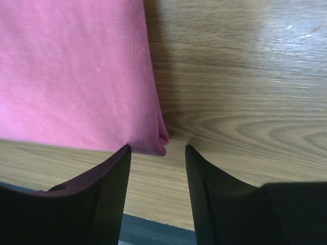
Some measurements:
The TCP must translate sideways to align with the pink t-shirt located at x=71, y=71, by 4.9 cm to the left.
